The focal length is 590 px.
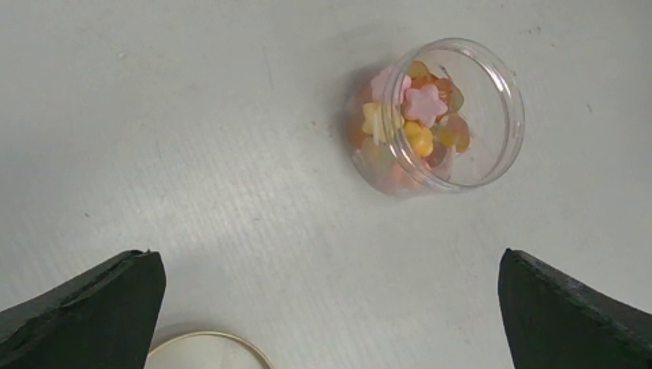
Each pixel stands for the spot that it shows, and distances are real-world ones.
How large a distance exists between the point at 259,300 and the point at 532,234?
0.636 ft

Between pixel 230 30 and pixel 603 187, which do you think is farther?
pixel 603 187

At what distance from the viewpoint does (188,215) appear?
30.3cm

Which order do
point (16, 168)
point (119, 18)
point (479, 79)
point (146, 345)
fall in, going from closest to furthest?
point (146, 345)
point (16, 168)
point (119, 18)
point (479, 79)

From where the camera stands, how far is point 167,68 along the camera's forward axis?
0.305 m

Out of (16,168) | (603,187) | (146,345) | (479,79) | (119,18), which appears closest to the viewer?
(146,345)

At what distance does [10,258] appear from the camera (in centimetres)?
26.9

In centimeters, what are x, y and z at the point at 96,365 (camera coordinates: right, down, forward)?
(-4.3, 3.4, 11.1)

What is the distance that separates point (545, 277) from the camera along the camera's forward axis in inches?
4.61

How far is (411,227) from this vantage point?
355mm

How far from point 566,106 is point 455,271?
15.0 cm

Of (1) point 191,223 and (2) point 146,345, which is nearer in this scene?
(2) point 146,345

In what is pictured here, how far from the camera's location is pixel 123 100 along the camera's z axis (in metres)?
0.296

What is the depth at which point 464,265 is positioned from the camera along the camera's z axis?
36.8cm

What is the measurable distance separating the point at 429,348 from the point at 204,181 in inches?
6.57

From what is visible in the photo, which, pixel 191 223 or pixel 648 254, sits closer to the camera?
pixel 191 223

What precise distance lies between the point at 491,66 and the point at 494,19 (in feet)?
0.304

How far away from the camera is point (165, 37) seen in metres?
0.307

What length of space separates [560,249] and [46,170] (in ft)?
1.061

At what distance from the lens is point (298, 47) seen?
0.336m

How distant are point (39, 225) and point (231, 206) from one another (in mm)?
92

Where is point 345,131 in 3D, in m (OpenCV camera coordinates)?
(0.011, -0.031, 0.343)

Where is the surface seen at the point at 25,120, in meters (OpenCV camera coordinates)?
(-0.142, -0.030, 0.277)
